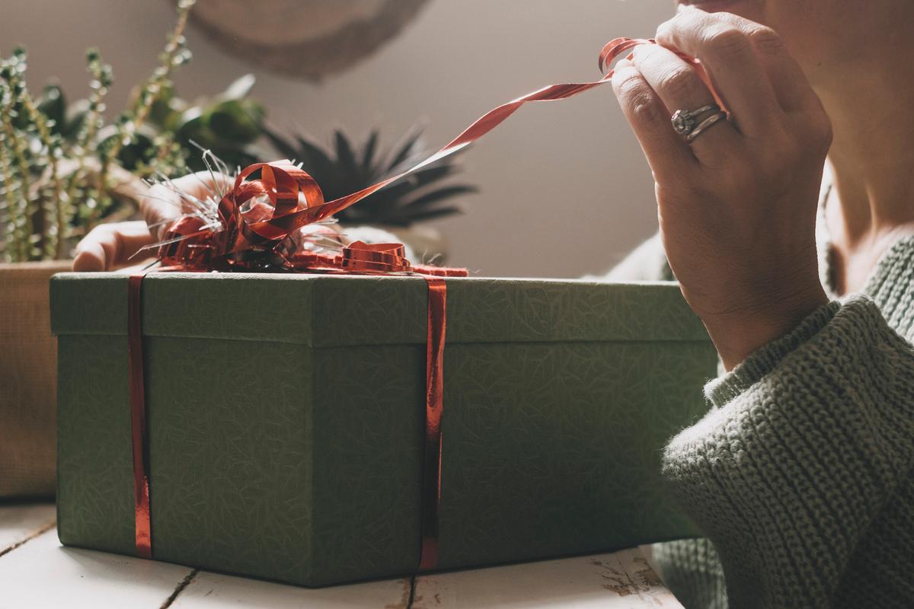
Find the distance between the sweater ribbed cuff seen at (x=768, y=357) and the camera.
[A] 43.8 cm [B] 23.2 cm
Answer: A
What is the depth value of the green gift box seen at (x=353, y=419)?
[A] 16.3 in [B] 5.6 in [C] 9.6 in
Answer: A
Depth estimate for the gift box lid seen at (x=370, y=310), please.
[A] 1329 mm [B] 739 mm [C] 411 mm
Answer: C
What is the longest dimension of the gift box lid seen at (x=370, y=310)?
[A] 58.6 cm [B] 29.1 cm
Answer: B
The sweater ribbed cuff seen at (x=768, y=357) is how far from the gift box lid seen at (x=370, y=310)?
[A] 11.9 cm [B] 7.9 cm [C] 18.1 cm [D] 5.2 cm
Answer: C
